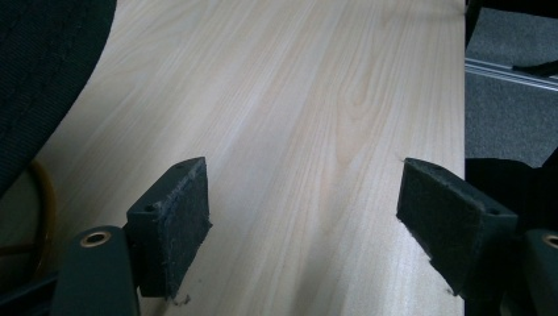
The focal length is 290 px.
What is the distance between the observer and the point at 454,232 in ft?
0.249

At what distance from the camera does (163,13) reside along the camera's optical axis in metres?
0.266

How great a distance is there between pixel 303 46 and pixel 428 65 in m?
0.100

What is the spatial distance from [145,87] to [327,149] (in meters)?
0.142

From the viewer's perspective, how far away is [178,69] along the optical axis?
0.731ft

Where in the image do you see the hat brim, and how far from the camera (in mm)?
(40, 79), 72 mm

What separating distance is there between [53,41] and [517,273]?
0.128 metres

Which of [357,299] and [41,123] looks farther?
[357,299]

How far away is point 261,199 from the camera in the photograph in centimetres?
16.2

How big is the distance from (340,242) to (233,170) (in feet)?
0.242

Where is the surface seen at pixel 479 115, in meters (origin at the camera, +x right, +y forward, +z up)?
(0.714, 1.009, 0.153)

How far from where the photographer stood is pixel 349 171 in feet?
0.561

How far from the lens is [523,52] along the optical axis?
119.1cm

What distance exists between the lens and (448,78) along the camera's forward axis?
0.214 m

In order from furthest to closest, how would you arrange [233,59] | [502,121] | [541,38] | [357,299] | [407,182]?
[541,38], [502,121], [233,59], [357,299], [407,182]

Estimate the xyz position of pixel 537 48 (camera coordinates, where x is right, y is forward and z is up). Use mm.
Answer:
(1096, 1205, 467)

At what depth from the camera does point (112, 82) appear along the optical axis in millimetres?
216

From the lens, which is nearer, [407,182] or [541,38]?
[407,182]
